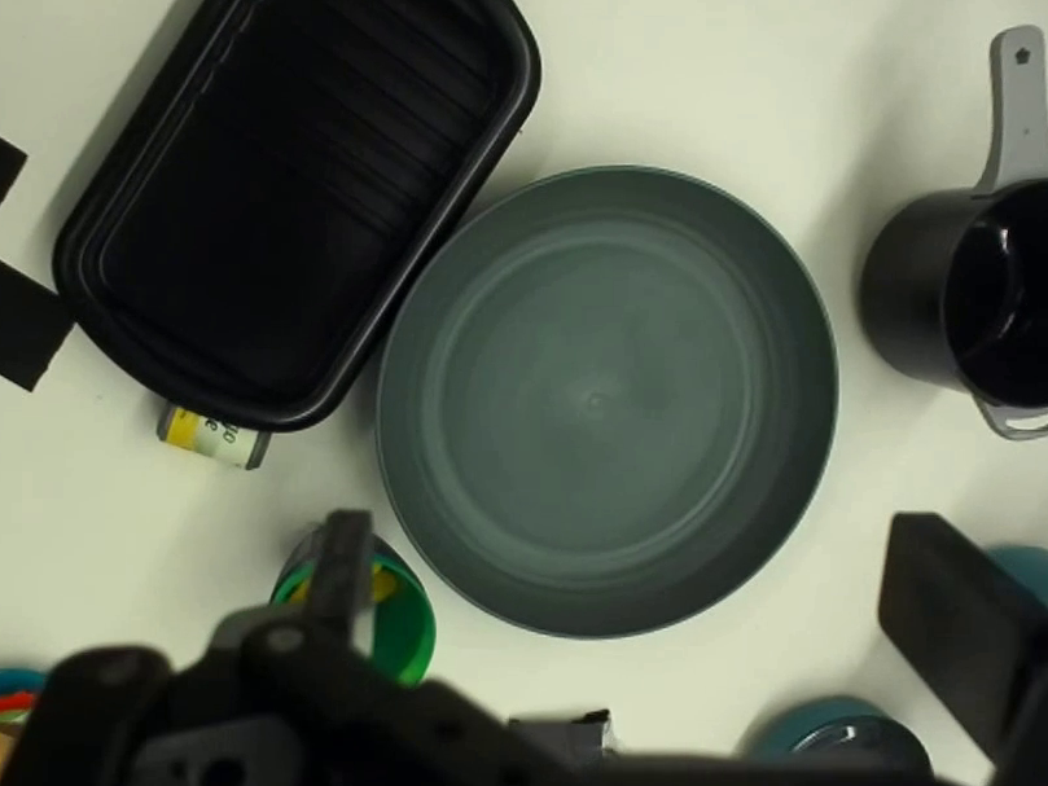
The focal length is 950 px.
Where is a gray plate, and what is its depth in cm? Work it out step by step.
Position in the image: (606, 382)
Edges: (607, 168), (607, 636)
Size in the image = 636 - 168 = 468 px
True size ≈ 25.3 cm
Depth = focal length · true size / size in the image = 950 · 25.3 / 468 = 51.4 cm
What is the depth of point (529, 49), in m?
0.467
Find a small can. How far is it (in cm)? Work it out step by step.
Position in the image: (232, 443)
Edges: (159, 422), (264, 453)
Size in the image = √((264 - 159)² + (453 - 422)²) = 109 px
True size ≈ 5.4 cm
Depth = focal length · true size / size in the image = 950 · 5.4 / 109 = 47.1 cm
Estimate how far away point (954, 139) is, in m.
0.543
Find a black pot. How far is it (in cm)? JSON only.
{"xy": [1003, 272], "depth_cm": 55.4}
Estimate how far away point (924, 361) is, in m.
0.517
